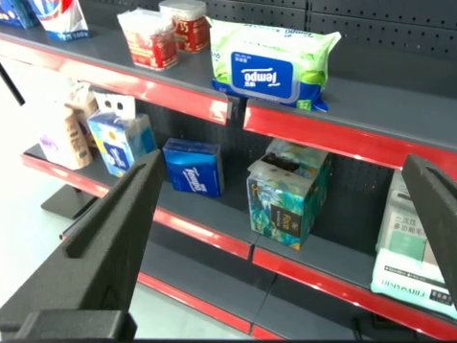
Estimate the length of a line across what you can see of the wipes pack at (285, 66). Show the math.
Real size ≈ 17.1 cm
Edge pixels: (212, 58), (326, 71)
Apparent size = √((326 − 212)² + (71 − 58)²) = 115 px
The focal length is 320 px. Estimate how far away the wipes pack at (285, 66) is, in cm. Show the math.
Distance from the camera = focal length × real size ÷ apparent size = 320 × 17.1 ÷ 115 = 47.6 cm
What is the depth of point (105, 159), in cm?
95.5
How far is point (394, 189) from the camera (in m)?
0.738
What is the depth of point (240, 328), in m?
1.055
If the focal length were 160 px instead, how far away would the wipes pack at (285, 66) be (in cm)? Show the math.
Distance from the camera = focal length × real size ÷ apparent size = 160 × 17.1 ÷ 115 = 23.8 cm
